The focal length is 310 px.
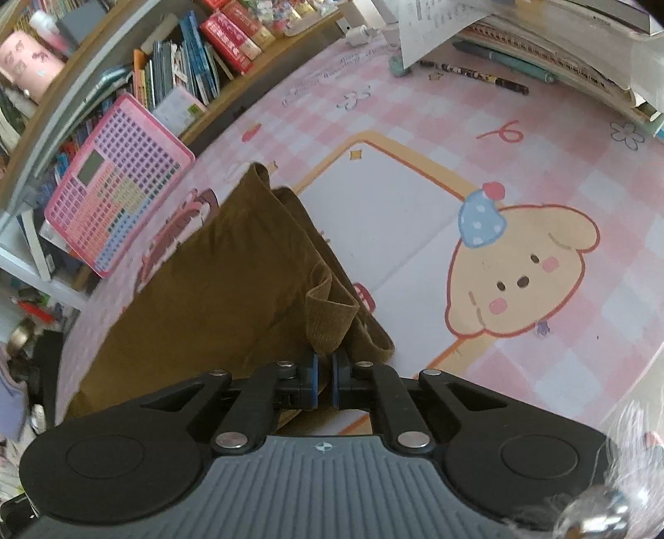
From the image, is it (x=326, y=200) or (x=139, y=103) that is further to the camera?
(x=139, y=103)

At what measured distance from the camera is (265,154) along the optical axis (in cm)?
34.6

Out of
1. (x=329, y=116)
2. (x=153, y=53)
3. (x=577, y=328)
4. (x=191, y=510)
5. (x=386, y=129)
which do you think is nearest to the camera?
(x=191, y=510)

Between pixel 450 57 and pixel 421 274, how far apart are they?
0.252m

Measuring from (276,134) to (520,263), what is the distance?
0.323 metres

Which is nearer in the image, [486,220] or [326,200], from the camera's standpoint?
[486,220]

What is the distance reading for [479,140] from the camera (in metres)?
0.186

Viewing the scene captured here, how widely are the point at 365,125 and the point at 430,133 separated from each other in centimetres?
7.2

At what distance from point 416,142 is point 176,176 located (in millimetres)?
437

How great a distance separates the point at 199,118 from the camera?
498mm

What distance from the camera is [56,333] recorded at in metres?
0.634

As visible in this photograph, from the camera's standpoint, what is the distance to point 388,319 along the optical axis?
17.0 cm

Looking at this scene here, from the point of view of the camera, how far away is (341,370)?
0.102 metres

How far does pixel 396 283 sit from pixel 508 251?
6.8 centimetres

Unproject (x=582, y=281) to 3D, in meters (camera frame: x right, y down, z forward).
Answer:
(0.131, 0.002, 0.114)

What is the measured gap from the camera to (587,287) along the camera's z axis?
11.2 centimetres

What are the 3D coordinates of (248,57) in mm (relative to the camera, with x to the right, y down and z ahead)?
(-146, -443, 500)

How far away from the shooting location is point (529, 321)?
12.5 cm

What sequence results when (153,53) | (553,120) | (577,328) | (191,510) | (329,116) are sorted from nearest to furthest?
(191,510) → (577,328) → (553,120) → (329,116) → (153,53)

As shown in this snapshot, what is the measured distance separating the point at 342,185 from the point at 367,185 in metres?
0.025

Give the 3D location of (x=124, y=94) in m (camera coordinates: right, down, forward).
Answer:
(-0.365, -0.339, 0.416)

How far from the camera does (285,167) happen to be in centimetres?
30.6
